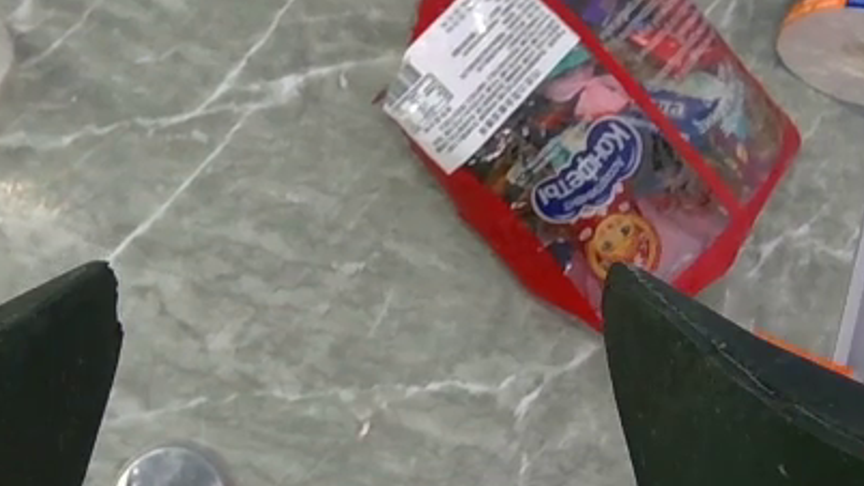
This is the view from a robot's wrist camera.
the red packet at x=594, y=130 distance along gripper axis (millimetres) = 217
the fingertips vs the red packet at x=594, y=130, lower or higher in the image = lower
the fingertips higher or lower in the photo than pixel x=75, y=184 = lower
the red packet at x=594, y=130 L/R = right
